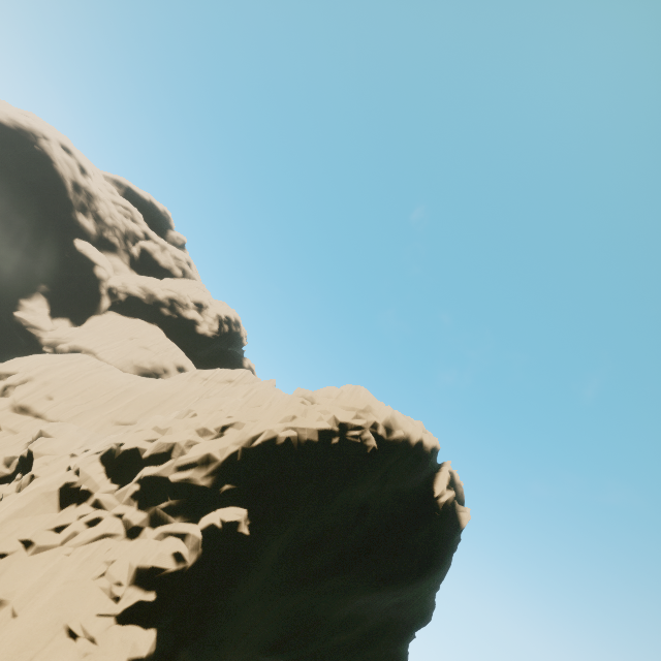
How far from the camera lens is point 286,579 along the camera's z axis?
17.3 m

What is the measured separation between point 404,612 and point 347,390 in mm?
14552

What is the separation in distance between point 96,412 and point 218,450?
16608 mm

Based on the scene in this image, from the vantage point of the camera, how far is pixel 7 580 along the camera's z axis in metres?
12.9

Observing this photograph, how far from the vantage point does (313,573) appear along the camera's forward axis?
696 inches

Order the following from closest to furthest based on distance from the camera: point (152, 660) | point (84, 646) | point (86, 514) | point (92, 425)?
point (84, 646) → point (152, 660) → point (86, 514) → point (92, 425)

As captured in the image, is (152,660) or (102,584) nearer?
(152,660)

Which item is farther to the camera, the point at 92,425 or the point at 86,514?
the point at 92,425

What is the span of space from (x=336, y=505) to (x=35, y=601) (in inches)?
521

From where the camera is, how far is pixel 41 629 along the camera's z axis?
11.7 metres

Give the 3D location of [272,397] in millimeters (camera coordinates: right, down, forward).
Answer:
(-3989, 4554, 22594)

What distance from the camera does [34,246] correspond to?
7850 cm

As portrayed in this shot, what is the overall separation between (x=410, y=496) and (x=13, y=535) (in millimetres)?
20257

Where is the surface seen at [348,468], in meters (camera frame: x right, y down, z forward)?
(1.04, 7.90, 18.94)

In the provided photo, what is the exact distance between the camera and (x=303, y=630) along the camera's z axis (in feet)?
61.6

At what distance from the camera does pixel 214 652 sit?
1553 cm

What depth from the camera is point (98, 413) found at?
27.1m

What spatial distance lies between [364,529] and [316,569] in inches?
129

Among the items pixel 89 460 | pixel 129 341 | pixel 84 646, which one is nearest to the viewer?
pixel 84 646

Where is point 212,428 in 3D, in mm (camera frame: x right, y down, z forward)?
(-6659, 5496, 18609)

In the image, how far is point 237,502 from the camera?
52.2 ft

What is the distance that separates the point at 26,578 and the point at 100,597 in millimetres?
2939

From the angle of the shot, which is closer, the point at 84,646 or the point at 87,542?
the point at 84,646
